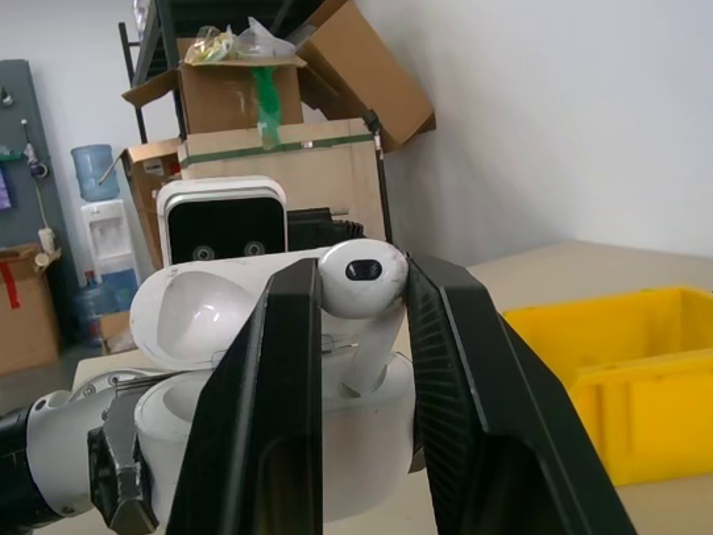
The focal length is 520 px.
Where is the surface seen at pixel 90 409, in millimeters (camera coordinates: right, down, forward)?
(-116, 62, 221)

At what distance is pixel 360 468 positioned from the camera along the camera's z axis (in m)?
0.099

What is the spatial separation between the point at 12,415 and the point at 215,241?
0.485ft

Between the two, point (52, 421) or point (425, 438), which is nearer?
point (425, 438)

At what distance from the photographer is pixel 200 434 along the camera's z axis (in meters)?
0.062

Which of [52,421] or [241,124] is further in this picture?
[241,124]

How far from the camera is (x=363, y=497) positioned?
3.97 inches

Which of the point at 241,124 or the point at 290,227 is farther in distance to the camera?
the point at 241,124

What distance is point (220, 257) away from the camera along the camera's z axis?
0.187 m

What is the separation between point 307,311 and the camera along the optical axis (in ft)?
0.239

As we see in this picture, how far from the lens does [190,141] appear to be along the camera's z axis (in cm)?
102.2

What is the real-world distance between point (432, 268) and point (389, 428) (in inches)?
1.32

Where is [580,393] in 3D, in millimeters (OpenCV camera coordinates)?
(123, 69, 293)

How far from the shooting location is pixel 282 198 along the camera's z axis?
192mm

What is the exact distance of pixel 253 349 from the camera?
0.068 m

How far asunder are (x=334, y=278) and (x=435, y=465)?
0.120 ft

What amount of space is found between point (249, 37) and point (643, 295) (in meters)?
0.955
